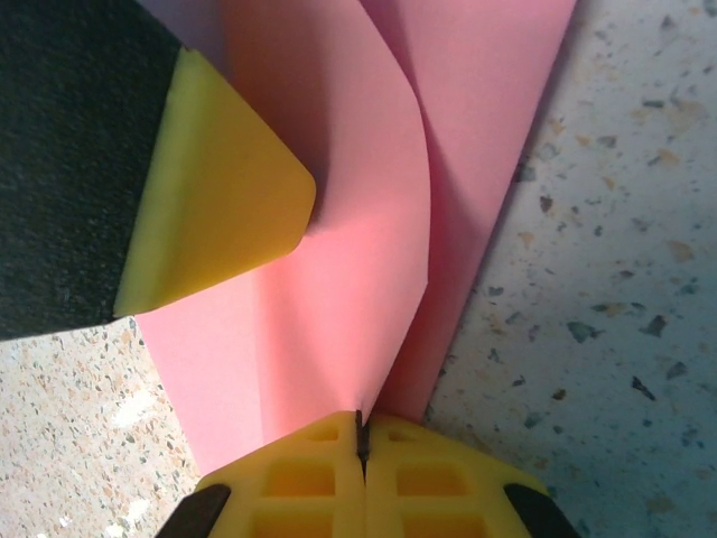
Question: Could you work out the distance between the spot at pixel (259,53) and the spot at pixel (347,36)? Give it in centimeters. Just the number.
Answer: 2.1

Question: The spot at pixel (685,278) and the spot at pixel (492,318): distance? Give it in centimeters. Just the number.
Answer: 2.8

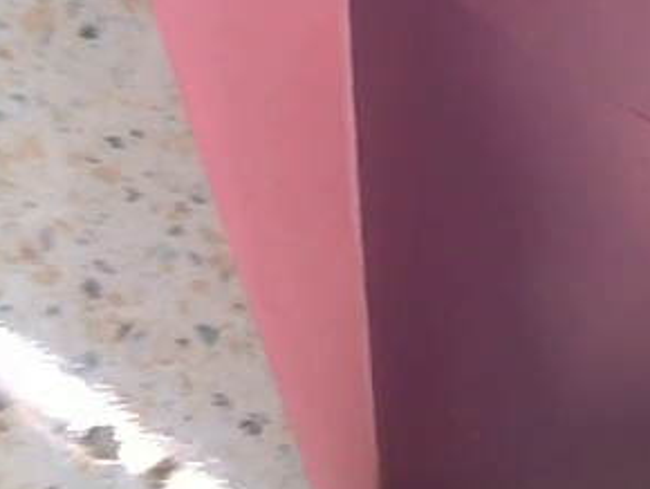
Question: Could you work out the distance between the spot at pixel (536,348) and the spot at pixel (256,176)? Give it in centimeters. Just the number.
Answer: 3.9

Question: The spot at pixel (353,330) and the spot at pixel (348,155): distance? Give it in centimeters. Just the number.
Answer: 2.1

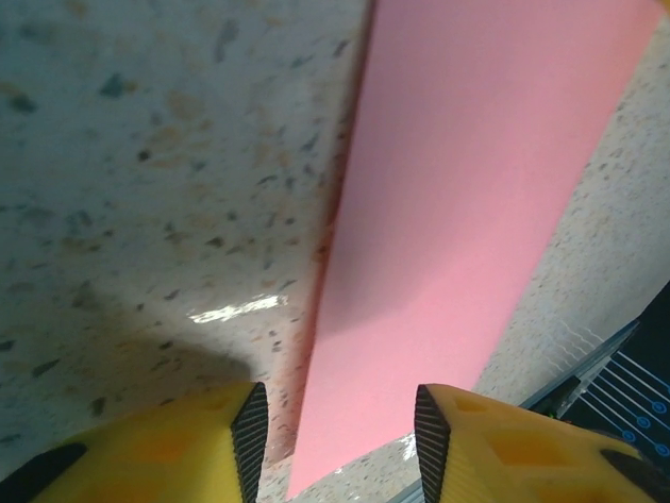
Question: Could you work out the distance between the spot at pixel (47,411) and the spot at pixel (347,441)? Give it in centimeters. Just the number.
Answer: 11.3

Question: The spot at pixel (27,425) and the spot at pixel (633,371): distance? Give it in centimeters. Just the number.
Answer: 78.5

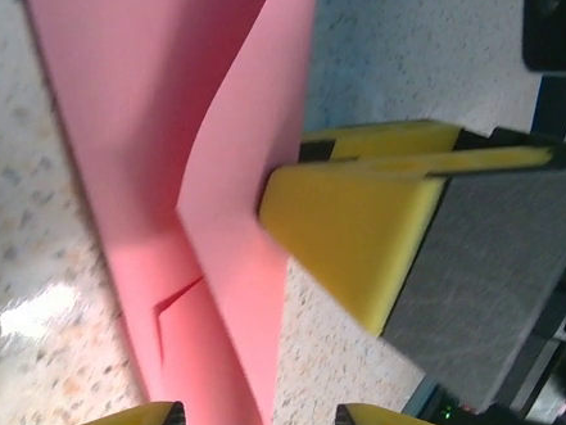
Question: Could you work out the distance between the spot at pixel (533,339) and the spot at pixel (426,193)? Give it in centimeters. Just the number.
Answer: 4.8

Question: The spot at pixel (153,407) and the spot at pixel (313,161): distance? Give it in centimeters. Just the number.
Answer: 8.5

